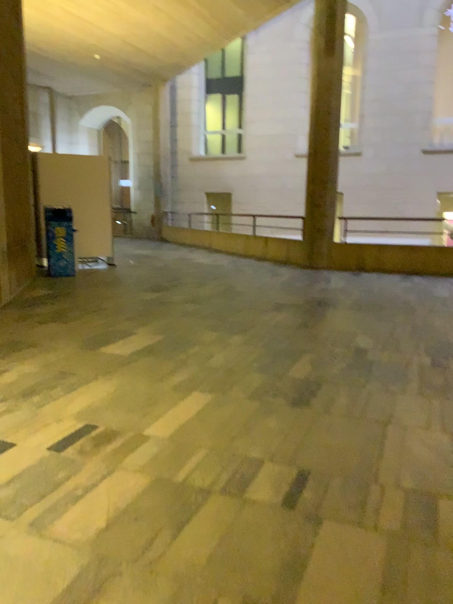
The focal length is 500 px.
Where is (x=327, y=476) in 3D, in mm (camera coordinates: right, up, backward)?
(412, -729, -2012)

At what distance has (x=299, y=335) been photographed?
13.5 feet

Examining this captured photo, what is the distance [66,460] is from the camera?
6.92 feet

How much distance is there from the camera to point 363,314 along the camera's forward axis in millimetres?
4906

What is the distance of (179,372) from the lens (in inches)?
126

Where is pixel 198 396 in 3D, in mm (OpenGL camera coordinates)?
(-154, -568, -2814)

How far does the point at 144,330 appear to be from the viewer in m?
4.26

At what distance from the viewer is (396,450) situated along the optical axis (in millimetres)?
2227

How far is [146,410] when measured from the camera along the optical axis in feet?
8.55

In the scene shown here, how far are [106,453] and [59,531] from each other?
1.70 feet

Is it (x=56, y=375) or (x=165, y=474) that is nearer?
(x=165, y=474)

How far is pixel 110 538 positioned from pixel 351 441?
1.18 metres

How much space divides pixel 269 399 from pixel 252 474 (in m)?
0.80

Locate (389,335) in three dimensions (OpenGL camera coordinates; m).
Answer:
(1.36, -0.33, -4.15)

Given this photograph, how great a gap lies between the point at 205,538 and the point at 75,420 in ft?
3.66

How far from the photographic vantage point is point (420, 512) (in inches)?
70.2

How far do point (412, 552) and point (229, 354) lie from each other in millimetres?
2153

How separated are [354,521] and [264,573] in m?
0.41

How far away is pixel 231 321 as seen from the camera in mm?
4602
